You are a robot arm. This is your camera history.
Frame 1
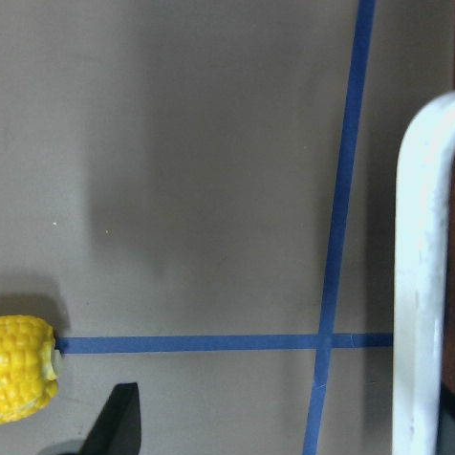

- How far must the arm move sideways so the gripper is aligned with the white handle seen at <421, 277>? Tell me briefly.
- It's 3.8 centimeters right.
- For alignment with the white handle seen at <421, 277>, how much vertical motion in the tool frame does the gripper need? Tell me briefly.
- That's 4.9 centimeters up, gripper frame.
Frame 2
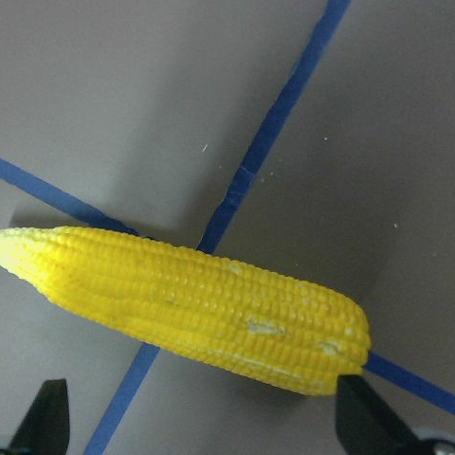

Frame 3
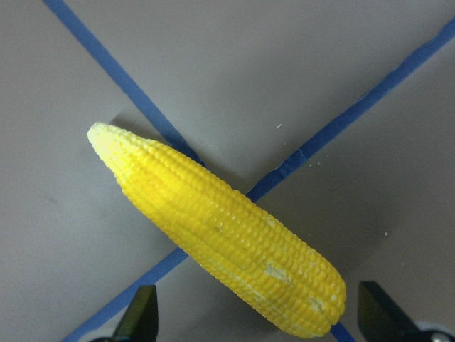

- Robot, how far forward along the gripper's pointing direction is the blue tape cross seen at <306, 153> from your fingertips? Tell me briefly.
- 7.0 centimeters along the approach axis.
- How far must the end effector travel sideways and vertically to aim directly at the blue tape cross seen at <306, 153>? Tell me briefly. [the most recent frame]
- 3.9 centimeters right and 6.3 centimeters up in the gripper frame.
